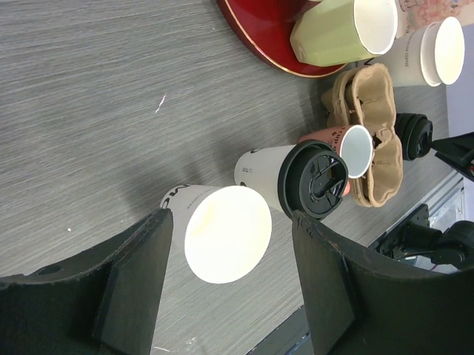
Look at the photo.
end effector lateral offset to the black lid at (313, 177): right: 8 centimeters
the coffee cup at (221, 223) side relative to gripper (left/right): left
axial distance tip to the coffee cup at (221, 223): 5 centimeters
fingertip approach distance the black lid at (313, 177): 10 centimeters
